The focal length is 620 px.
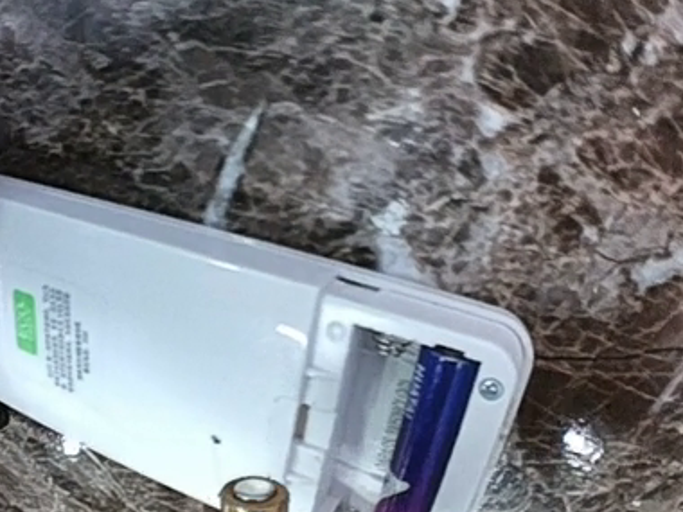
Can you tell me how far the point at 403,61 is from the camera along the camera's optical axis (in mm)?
99

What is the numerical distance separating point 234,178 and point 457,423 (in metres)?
0.060

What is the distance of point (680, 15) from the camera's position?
0.082m

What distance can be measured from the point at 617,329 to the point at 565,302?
11 millimetres

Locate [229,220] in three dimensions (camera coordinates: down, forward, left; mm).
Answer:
(-7, 118, 22)

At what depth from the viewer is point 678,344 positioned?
0.095 meters

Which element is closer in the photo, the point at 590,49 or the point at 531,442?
the point at 590,49

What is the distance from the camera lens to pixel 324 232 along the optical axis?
0.368 ft

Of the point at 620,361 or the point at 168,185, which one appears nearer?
the point at 620,361

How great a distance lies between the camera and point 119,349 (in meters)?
0.113

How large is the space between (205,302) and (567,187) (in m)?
0.064

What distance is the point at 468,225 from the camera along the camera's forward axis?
0.103 metres

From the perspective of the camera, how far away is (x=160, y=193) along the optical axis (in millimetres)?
122

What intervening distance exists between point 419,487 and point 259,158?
0.217ft

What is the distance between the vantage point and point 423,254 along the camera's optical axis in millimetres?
107

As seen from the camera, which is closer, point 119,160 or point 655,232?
point 655,232

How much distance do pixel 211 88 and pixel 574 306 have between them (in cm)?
7.6

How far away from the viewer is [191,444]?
0.114m

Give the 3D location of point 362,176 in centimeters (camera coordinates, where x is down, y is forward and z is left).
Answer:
(-1.4, 10.7, -0.4)

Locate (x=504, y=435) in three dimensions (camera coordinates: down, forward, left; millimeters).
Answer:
(30, 101, -29)

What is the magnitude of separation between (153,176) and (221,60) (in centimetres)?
2.9
